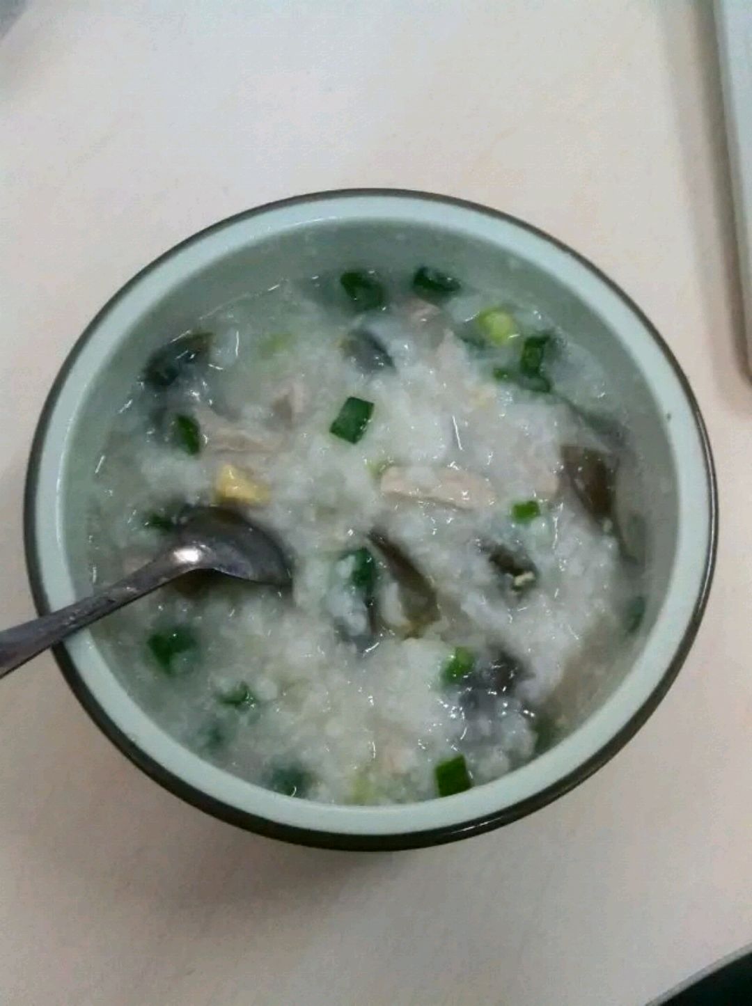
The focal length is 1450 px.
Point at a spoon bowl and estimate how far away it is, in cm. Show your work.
Pixel: (234, 546)
Opposite edges: (178, 517), (291, 576)
Apparent size = √((291 - 178)² + (576 - 517)²) = 127 px
Physical size ≈ 3.2 cm
Distance = focal length × physical size / apparent size = 1450 × 3.2 / 127 = 36.5 cm
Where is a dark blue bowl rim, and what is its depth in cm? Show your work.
Pixel: (340, 837)
Opposite edges: (28, 475), (672, 681)
Apparent size = √((672 - 28)² + (681 - 475)²) = 676 px
Physical size ≈ 14.6 cm
Distance = focal length × physical size / apparent size = 1450 × 14.6 / 676 = 31.3 cm
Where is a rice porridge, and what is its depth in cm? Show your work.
Pixel: (374, 535)
Opposite edges: (156, 719), (583, 353)
Apparent size = √((583 - 156)² + (719 - 353)²) = 562 px
Physical size ≈ 14.3 cm
Distance = focal length × physical size / apparent size = 1450 × 14.3 / 562 = 36.9 cm
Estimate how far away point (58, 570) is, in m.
0.325
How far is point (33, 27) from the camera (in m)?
0.455
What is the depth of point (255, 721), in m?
0.353
